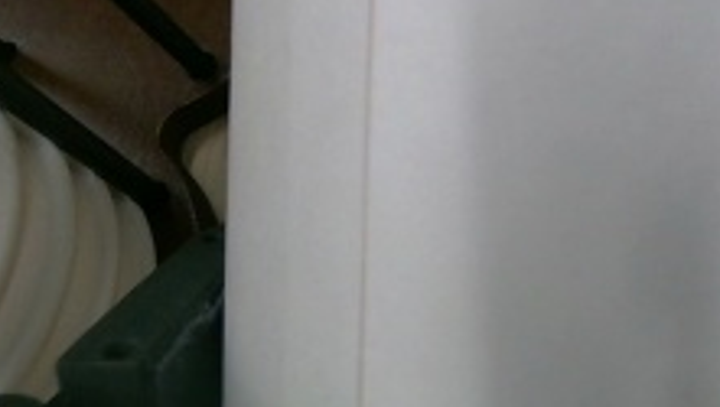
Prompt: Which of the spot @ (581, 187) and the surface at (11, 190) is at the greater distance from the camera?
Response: The surface at (11, 190)

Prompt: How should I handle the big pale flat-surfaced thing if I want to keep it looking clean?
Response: Touch it only with clean, dry hands, since marks would show easily on its pale surface.

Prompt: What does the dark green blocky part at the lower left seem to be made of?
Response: It looks like it could be plastic, though the photo is too blurry to be certain.

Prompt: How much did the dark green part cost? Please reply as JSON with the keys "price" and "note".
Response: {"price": null, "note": "The price can't be told from the photo."}

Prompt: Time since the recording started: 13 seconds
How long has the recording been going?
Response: 13 seconds

